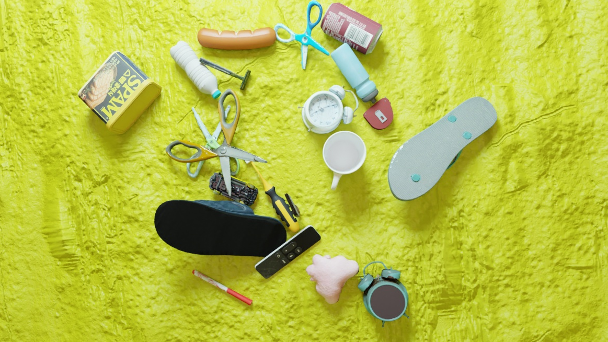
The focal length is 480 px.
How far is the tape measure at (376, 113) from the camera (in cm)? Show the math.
Edges: (366, 120), (389, 100)
Physical span across the line of sight ≈ 6.1 cm
Span in pixels = √((389 - 366)² + (120 - 100)²) = 30 px
Depth = focal length · physical span / span in pixels = 480 · 6.1 / 30 = 97.6 cm
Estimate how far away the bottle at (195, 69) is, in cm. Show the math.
Edges: (175, 45), (218, 97)
Physical span across the line of sight ≈ 14.1 cm
Span in pixels = √((218 - 175)² + (97 - 45)²) = 67 px
Depth = focal length · physical span / span in pixels = 480 · 14.1 / 67 = 101.0 cm
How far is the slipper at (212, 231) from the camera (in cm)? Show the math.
Edges: (154, 225), (285, 229)
Physical span across the line of sight ≈ 26.7 cm
Span in pixels = √((285 - 154)² + (229 - 225)²) = 131 px
Depth = focal length · physical span / span in pixels = 480 · 26.7 / 131 = 97.8 cm
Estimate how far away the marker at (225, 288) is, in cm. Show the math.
Edges: (192, 271), (252, 303)
Physical span across the line of sight ≈ 14.2 cm
Span in pixels = √((252 - 192)² + (303 - 271)²) = 68 px
Depth = focal length · physical span / span in pixels = 480 · 14.2 / 68 = 100.2 cm
